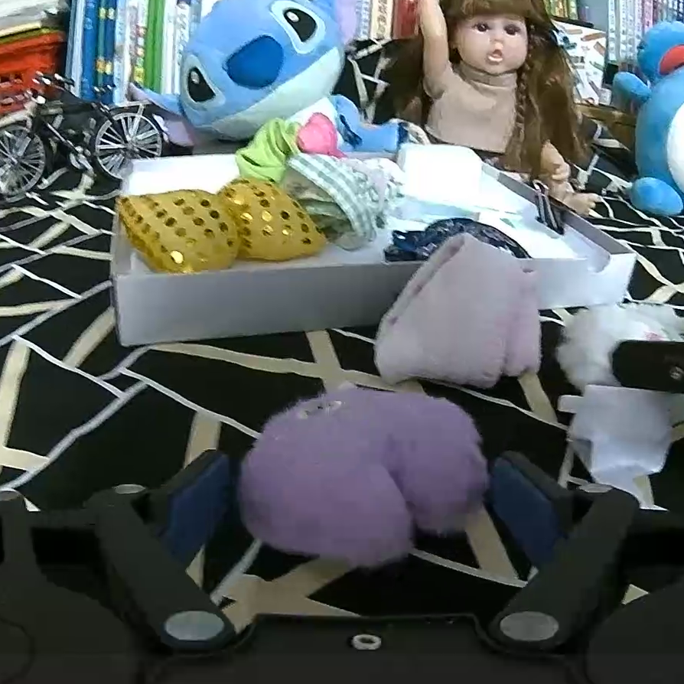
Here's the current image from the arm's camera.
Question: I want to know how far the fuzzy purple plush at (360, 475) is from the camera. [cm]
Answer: 12.7 cm or so.

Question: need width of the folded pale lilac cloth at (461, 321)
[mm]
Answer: Around 64 mm across.

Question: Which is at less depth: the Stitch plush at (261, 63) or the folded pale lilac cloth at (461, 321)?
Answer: The folded pale lilac cloth is closer.

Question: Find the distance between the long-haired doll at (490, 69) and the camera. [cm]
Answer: Looks like 48.3 cm.

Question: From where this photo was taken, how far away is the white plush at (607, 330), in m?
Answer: It's about 0.230 m away.

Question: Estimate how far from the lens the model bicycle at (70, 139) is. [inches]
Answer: I'd estimate 18.1 in.

